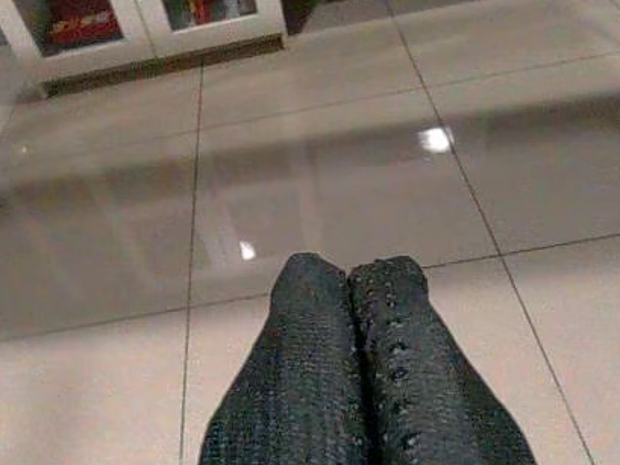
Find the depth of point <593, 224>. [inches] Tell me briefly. Relative to the camera, point <593, 224> sits at a depth of 40.5 in.
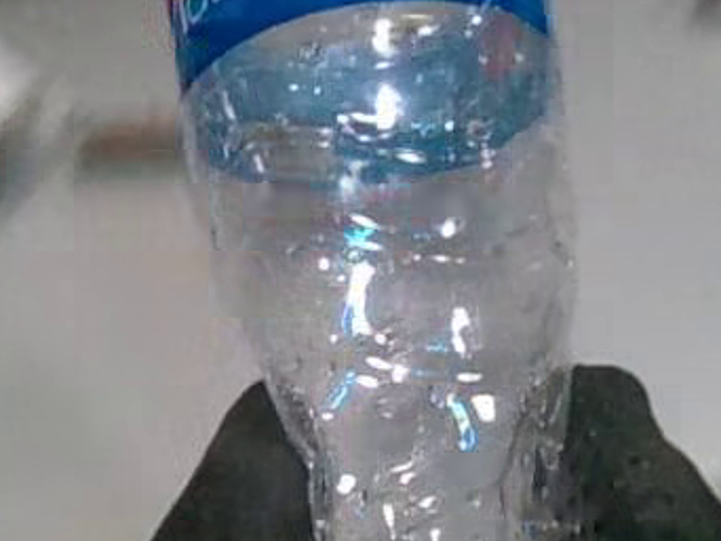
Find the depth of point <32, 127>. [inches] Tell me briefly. Relative to the camera, point <32, 127> sits at a depth of 16.1 in.
